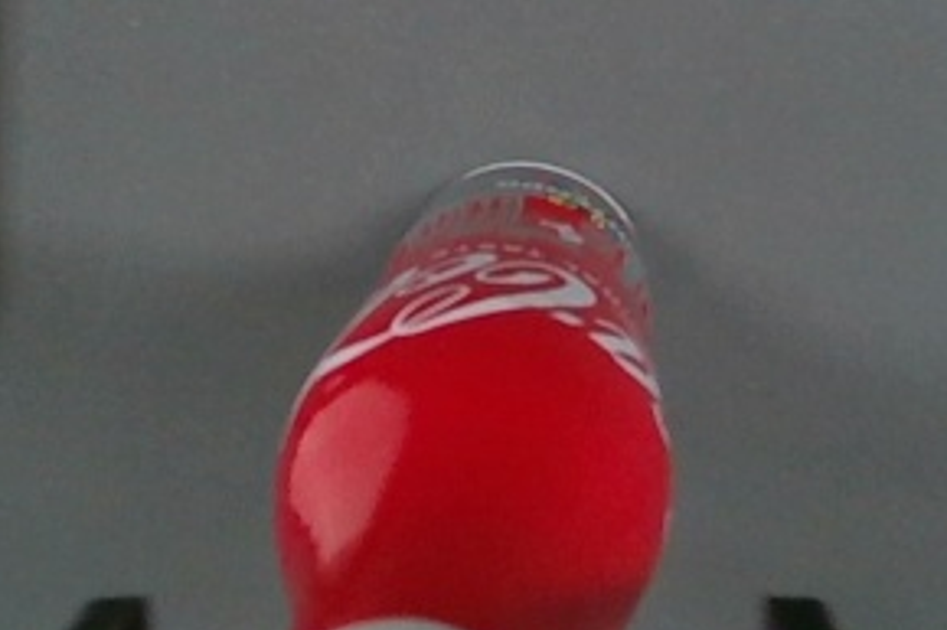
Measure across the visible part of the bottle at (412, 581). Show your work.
True size ≈ 4.0 cm
Opposite edges: (281, 555), (623, 625)
Apparent size = √((623 − 281)² + (625 − 555)²) = 349 px
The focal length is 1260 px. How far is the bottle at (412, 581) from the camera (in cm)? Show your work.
Distance = focal length × true size / apparent size = 1260 × 4.0 / 349 = 14.4 cm
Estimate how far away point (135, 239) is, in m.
0.274
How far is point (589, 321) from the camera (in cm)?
17.9
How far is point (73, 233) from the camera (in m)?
0.274
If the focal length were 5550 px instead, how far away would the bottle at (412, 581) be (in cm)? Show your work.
Distance = focal length × true size / apparent size = 5550 × 4.0 / 349 = 63.6 cm
